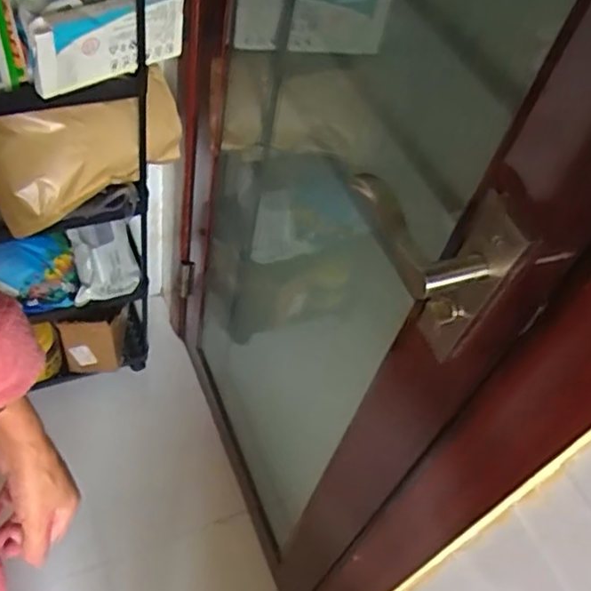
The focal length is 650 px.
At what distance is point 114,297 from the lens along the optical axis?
117.9 centimetres

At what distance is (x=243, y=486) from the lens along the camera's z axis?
1.338 m

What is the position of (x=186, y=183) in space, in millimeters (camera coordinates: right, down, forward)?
(-202, -205, 1171)

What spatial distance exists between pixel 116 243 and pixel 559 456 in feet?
3.008

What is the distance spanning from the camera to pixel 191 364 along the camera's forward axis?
1449 millimetres

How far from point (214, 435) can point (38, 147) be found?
744 mm

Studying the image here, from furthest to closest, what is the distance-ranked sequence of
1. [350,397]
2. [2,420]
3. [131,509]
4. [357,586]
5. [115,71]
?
[350,397], [131,509], [357,586], [115,71], [2,420]

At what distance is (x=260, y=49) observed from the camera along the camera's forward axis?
91.0cm

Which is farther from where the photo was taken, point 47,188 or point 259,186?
point 259,186

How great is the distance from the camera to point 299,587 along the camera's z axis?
3.969 feet

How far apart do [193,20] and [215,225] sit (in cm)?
54.0

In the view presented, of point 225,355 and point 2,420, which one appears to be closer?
point 2,420

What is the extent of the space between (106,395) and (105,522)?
0.257 metres

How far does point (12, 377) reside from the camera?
0.456m

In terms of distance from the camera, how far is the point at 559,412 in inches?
16.81

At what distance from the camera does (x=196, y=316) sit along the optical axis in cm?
143.3

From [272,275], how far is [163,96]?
52.3cm

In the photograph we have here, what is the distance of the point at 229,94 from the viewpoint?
0.976 metres

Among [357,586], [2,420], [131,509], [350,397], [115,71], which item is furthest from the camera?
[350,397]

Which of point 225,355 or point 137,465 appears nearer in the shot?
point 137,465

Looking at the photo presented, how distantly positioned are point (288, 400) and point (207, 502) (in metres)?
0.302

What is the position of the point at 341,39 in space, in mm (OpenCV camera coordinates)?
(64, -364, 926)

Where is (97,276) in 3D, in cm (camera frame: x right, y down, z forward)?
(-36.3, -3.4, 115.6)
